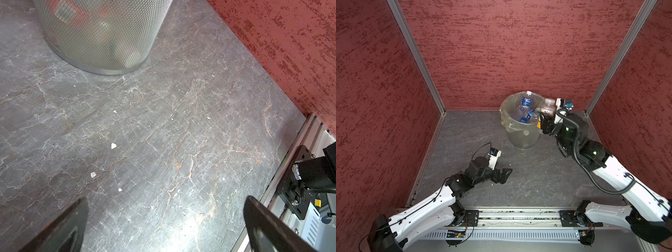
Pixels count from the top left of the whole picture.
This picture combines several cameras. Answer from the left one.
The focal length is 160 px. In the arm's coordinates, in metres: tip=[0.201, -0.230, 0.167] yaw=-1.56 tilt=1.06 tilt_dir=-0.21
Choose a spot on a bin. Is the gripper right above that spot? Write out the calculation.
Bin: at (100, 20)
Spot straight below the gripper: (121, 214)
Error right in the picture ≈ -0.076 m
Error up in the picture ≈ 0.216 m
Picture right, in the arm's axes = (cos(yaw), sin(yaw)) = (cos(-1.56), sin(-1.56)) = (0.011, -1.000)
Picture up, in the arm's axes = (-sin(yaw), cos(yaw)) = (1.000, 0.011)
Move = error right · picture right + error up · picture up = -0.076 · (0.011, -1.000) + 0.216 · (1.000, 0.011) = (0.215, 0.078) m
Target = tip + move = (0.201, -0.230) + (0.215, 0.078) = (0.416, -0.152) m
Length of the move = √(0.215² + 0.078²) = 0.229 m
Lined up (within 0.02 m)? 0.229 ≥ 0.02, so no
